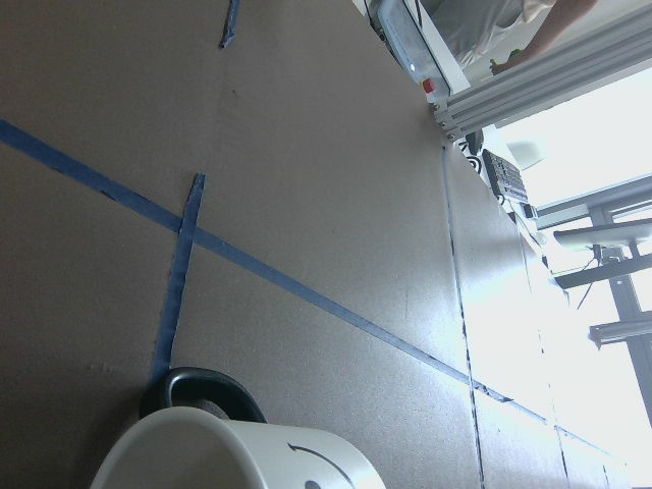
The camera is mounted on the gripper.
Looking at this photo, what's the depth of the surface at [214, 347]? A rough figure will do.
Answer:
About 25cm.
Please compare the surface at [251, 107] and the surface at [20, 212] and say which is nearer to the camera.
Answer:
The surface at [20, 212].
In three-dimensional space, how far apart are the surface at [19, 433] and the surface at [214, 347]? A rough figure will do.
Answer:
About 10cm.
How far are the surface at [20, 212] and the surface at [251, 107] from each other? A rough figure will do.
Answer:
About 18cm.
